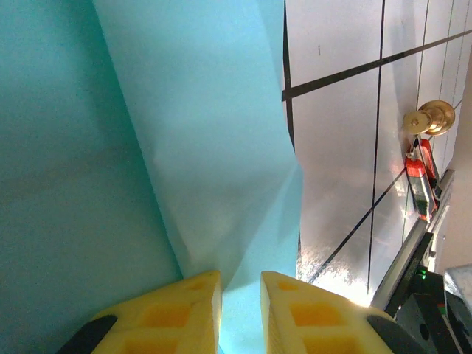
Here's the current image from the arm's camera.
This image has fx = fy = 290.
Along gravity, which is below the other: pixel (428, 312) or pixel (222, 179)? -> pixel (222, 179)
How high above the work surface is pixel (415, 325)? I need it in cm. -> 5
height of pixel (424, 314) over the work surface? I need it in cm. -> 5
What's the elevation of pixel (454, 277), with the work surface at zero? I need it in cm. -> 6
